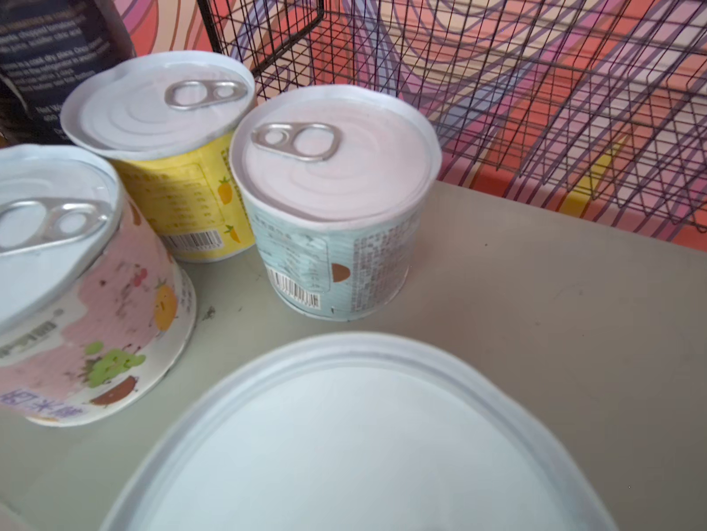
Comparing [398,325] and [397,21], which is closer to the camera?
[398,325]

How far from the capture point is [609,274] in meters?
0.154

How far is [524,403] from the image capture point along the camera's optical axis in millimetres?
119

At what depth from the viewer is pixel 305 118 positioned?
0.118 m

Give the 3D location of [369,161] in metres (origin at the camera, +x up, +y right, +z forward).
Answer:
(0.035, 0.005, 0.106)

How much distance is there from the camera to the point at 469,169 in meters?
0.388

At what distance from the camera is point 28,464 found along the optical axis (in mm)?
103

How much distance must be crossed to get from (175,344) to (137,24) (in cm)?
52.6

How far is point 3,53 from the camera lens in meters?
0.113

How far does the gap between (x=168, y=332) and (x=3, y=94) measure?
0.399ft

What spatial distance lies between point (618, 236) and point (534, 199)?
23.5 centimetres

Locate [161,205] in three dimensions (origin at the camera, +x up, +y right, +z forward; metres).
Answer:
(0.023, -0.080, 0.122)

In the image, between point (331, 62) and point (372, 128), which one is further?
point (331, 62)

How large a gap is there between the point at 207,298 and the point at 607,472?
0.172 m

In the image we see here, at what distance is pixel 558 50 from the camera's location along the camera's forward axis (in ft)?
0.896

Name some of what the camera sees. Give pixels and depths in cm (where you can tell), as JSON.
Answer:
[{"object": "yellow can", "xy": [169, 152], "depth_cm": 10.5}, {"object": "pink can", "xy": [54, 294], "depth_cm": 7.4}, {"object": "white-lidded can", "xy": [353, 437]}, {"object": "light-blue can", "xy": [335, 202], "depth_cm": 9.5}]

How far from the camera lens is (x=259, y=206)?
0.302ft

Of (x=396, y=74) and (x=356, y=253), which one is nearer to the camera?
(x=356, y=253)
